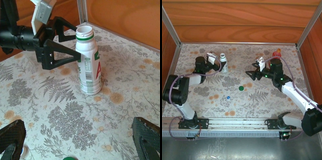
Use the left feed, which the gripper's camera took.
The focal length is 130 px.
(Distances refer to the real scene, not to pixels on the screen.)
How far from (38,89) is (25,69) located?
146mm

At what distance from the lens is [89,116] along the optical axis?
0.35 metres

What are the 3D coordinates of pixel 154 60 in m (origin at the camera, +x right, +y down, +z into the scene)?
(0.266, -0.069, 0.470)

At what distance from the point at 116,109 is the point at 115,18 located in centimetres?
48.2

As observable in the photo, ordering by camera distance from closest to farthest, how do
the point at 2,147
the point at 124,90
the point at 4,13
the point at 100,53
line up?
the point at 2,147 < the point at 4,13 < the point at 124,90 < the point at 100,53

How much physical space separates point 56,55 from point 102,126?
379mm

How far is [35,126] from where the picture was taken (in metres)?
0.36

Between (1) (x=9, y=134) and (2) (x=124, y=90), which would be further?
(2) (x=124, y=90)

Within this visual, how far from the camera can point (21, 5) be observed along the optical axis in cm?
60.5

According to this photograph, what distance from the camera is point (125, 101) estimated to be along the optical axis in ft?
1.22

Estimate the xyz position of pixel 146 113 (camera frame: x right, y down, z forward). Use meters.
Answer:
(0.171, 0.087, 0.338)

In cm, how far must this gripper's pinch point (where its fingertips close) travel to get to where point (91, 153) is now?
23.8

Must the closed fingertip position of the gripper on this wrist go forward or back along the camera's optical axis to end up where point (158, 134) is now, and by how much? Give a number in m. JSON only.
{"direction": "back", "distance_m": 0.029}

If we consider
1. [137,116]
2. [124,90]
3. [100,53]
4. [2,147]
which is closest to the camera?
[2,147]

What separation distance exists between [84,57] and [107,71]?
188mm

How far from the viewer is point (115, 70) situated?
463 millimetres

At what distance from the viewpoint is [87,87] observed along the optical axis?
37.3 centimetres

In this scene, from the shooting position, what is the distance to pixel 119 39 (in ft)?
1.97

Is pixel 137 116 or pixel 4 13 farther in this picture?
pixel 137 116

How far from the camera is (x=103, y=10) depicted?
68.1 cm

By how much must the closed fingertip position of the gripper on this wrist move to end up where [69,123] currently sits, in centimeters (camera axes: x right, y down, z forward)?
(-2.7, 8.5, 25.2)

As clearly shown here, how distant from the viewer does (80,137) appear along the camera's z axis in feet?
1.05

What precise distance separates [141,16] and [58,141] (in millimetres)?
552

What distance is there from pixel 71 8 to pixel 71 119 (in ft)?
2.21

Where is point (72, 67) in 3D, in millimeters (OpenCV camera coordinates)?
(-31, -47, 507)

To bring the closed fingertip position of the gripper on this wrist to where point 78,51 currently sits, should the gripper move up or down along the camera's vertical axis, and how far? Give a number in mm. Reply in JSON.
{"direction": "up", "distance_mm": 99}

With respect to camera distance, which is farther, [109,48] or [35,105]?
[109,48]
